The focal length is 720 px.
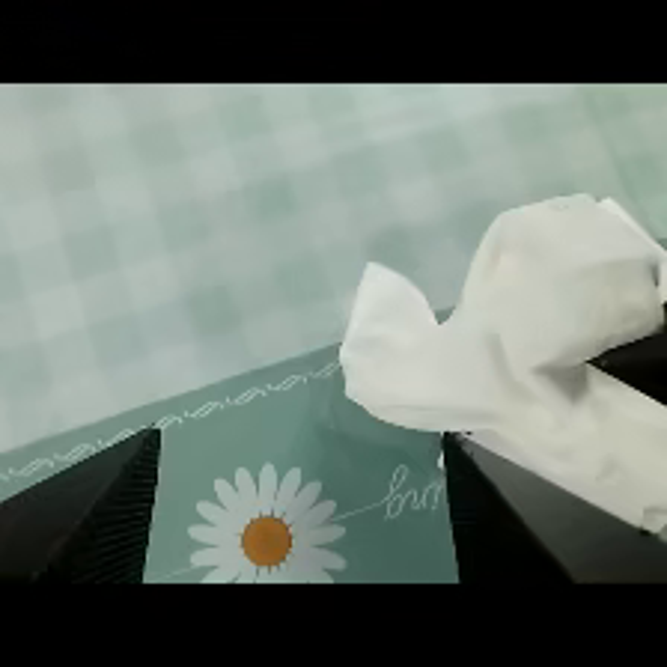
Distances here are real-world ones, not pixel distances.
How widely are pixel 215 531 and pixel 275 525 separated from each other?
1.79 inches

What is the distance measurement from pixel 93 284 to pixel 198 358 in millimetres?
105

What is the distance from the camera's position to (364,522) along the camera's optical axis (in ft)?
1.810

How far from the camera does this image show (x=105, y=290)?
57.8 cm

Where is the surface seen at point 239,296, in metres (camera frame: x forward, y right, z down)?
(0.583, -0.058, -0.040)

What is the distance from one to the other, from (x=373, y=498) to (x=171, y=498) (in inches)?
6.14

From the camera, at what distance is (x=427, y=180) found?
0.610 metres

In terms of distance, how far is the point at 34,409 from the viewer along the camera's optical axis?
55.7 cm

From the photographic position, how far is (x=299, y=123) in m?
0.615

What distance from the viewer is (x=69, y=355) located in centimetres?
56.7

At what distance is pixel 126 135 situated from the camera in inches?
23.83

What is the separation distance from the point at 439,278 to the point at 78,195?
307mm

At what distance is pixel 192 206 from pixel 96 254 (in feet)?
0.286

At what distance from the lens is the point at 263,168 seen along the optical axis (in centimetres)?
60.5

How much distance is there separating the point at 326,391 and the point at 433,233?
162mm

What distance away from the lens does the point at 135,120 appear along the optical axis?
608 millimetres

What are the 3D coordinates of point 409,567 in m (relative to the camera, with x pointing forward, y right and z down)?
(0.547, 0.076, 0.170)

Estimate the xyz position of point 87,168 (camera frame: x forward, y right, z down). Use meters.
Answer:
(0.598, -0.186, -0.148)
